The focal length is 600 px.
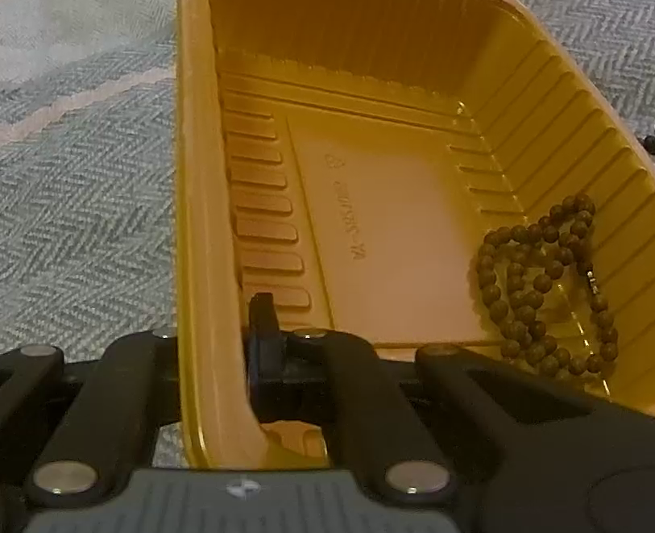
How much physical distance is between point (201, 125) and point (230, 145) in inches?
3.23

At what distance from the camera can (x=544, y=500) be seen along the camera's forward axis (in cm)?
5.8

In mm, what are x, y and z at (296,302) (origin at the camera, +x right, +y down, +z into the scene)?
(-10, 12, 205)

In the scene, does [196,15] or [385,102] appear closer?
[196,15]

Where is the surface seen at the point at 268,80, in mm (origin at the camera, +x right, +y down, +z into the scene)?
(-28, -90, 280)

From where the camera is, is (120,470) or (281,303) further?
(281,303)

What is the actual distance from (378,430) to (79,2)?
52.2 cm

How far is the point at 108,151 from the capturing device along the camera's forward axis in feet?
1.15

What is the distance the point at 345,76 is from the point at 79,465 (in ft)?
0.91

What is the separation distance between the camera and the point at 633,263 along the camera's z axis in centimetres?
23.5

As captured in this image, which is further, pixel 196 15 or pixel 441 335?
pixel 441 335

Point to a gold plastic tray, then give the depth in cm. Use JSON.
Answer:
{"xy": [533, 99], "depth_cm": 29.8}

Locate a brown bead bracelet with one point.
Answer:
(539,278)

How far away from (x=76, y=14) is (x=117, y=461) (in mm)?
506

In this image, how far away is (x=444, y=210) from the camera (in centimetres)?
26.8

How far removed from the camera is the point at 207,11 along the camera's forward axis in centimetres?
19.8

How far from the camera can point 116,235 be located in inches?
12.36

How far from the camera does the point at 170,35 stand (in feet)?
1.35

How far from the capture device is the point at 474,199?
282 millimetres
